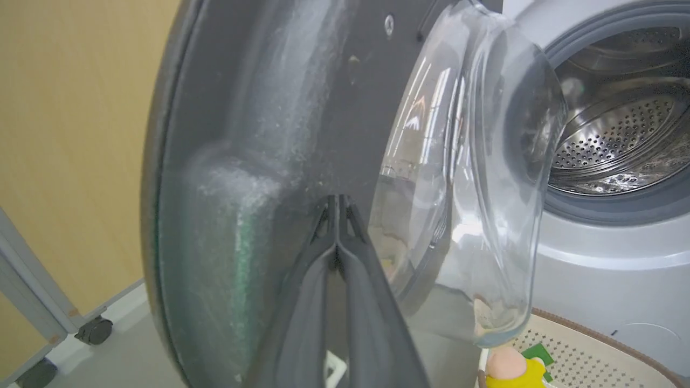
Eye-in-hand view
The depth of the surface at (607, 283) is 457 millimeters.
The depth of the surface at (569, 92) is 642 millimeters.
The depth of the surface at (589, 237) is 456 millimeters.
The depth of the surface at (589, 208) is 444 millimeters.
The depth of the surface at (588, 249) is 463 millimeters.
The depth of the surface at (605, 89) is 598 millimeters.
